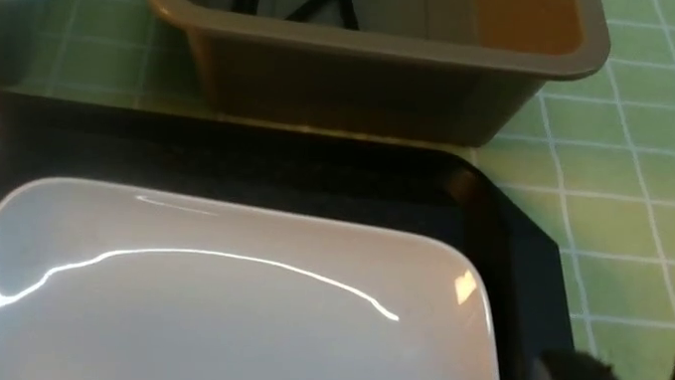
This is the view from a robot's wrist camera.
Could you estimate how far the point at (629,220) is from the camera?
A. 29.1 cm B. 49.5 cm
B
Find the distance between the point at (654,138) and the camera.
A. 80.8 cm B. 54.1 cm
B
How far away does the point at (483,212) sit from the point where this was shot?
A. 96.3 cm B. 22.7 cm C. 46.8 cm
C
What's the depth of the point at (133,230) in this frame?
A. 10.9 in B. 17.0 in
B
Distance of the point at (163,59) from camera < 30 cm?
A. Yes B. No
B
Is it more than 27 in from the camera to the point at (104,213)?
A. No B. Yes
A
